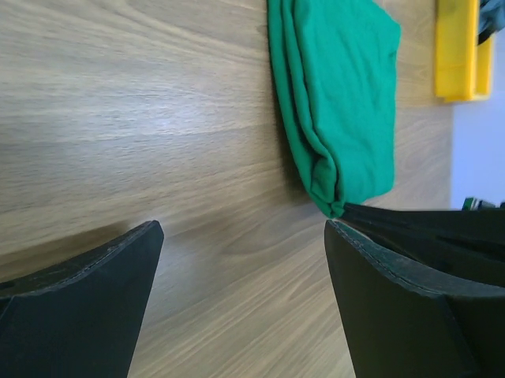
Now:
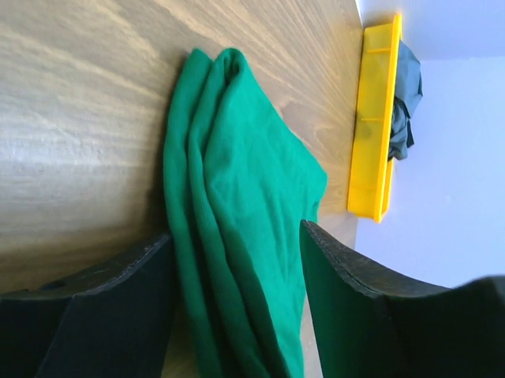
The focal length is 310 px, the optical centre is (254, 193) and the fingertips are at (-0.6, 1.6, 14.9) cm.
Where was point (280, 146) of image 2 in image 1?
[349, 1]
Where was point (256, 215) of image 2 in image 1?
[335, 54]
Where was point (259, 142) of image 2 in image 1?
[332, 1]
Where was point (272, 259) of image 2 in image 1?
[353, 89]
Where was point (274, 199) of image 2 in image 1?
[351, 43]
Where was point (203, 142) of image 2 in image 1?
[292, 4]
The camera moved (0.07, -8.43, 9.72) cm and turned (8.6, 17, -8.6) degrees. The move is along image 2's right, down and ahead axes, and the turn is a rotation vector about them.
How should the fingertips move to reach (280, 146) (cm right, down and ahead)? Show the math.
Same point in image 1: (349, 1)
Lens distortion: small
With the camera's turn undone = (349, 1) rotated by (-8.6, -17, 8.6) degrees = (272, 76)
Parallax in y = 76 − 146 = -70 px
Pixels from centre = 76 − 193 = -117 px
Depth = (focal length × move down − pixels from centre × move ahead) / parallax = (310 × (-8.43) − (-117) × 9.72) / (-70) = (-2613.3 − (-1137.24)) / (-70) = -1476.06 / (-70) = 21.1 cm
Right of the camera = (x − centre x) × depth / focal length = (280 − 254) × 21.1 / 310 = 1.8 cm
Down from the camera = (y − centre y) × depth / focal length = (146 − 193) × 21.1 / 310 = -3.2 cm
From the fingertips = (right, down, depth) − fingertips = (1.8, -3.2, 21.1) − (-0.6, 1.6, 14.9) = (2.4, -4.8, 6.2) cm
Would the fingertips close on that exact spot? no
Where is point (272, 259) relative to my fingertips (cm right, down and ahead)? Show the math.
Same point in image 1: (353, 89)
Lens distortion: small
With the camera's turn undone = (353, 89) rotated by (-8.6, -17, 8.6) degrees = (266, 151)
Parallax in y = 151 − 259 = -108 px
Pixels from centre = 151 − 193 = -42 px
Depth = (focal length × move down − pixels from centre × move ahead) / parallax = (310 × (-8.43) − (-42) × 9.72) / (-108) = (-2613.3 − (-408.24)) / (-108) = -2205.06 / (-108) = 20.4 cm
Right of the camera = (x − centre x) × depth / focal length = (272 − 254) × 20.4 / 310 = 1.2 cm
Down from the camera = (y − centre y) × depth / focal length = (259 − 193) × 20.4 / 310 = 4.3 cm
From the fingertips = (right, down, depth) − fingertips = (1.2, 4.3, 20.4) − (-0.6, 1.6, 14.9) = (1.8, 2.7, 5.5) cm
Would the fingertips close on that exact spot? no
